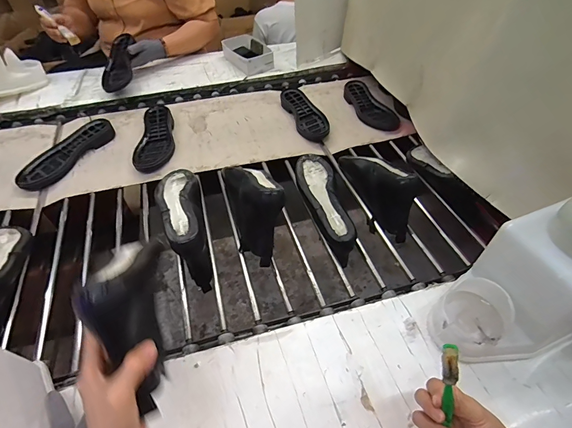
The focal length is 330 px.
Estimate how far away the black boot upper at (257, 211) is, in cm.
64.7
